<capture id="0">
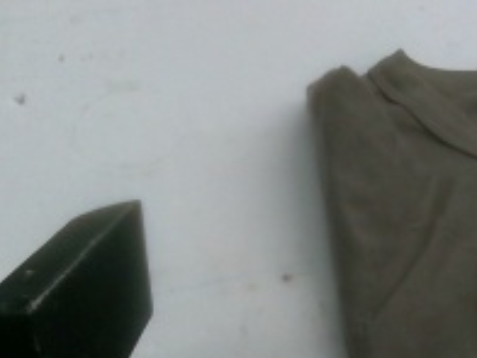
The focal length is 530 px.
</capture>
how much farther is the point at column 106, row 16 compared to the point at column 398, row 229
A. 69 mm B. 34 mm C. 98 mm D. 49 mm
C. 98 mm
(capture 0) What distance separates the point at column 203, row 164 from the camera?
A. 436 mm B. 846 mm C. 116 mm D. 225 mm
D. 225 mm
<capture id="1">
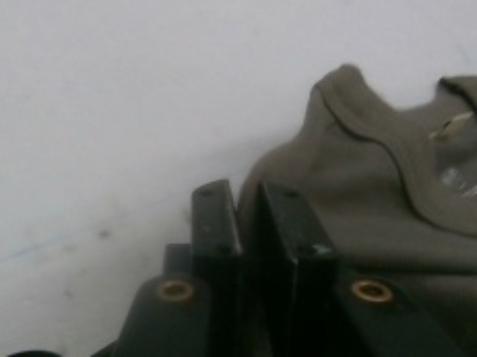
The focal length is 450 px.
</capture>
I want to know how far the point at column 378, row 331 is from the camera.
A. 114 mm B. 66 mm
B. 66 mm
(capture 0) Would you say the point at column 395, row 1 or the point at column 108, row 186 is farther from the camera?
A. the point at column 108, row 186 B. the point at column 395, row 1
B. the point at column 395, row 1
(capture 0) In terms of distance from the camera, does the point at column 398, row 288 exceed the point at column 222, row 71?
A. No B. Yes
A. No
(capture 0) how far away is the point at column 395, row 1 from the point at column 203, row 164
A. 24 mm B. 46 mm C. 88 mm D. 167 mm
D. 167 mm
